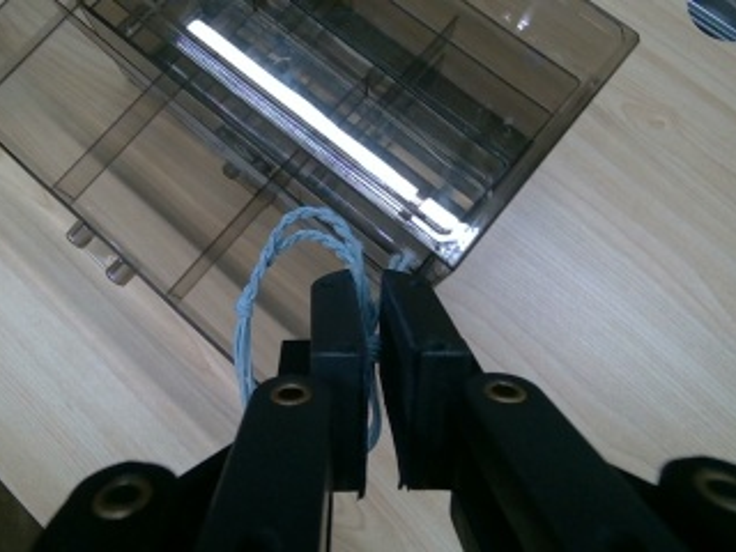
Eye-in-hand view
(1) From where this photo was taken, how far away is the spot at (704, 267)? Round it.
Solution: 0.31 meters
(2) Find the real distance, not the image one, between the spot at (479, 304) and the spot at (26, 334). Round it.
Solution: 0.27 meters
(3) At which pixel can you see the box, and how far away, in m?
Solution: (123, 173), 0.30 meters
